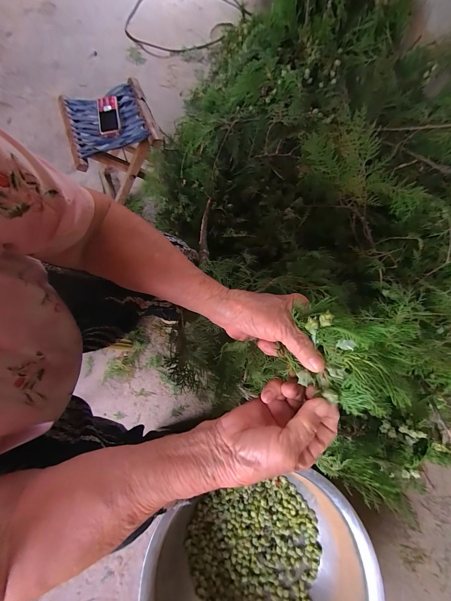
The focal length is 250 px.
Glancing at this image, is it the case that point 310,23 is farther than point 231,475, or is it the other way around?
point 310,23

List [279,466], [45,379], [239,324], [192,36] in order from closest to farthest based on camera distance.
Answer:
[279,466], [239,324], [45,379], [192,36]

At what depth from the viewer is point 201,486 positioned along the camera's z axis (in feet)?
0.711

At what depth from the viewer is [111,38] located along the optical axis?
110.0 cm

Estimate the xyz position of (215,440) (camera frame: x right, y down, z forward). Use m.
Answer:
(-0.009, 0.131, 0.233)

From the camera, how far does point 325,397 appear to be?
23.0 centimetres

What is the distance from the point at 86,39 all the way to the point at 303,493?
73.07 inches

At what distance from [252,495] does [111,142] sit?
3.223 ft

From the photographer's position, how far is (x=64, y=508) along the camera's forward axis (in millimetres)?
207

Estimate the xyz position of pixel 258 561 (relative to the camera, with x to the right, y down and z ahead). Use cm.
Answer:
(7.8, 61.2, 58.6)

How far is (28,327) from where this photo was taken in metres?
0.273

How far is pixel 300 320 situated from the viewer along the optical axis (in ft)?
0.784

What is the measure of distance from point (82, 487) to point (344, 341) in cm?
26.6

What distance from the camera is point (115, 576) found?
1.921 feet

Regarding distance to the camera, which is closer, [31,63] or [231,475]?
[231,475]

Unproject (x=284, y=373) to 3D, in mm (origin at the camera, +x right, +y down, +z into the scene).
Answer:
(61, 77, 262)

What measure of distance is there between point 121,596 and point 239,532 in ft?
0.982

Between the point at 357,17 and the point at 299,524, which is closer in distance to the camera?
the point at 299,524

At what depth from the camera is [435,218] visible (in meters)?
0.573

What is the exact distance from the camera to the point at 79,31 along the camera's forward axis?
1.091m

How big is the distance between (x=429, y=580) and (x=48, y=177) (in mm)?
1057

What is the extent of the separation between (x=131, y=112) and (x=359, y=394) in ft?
2.770

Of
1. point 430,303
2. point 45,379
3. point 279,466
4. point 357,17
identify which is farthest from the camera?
point 357,17
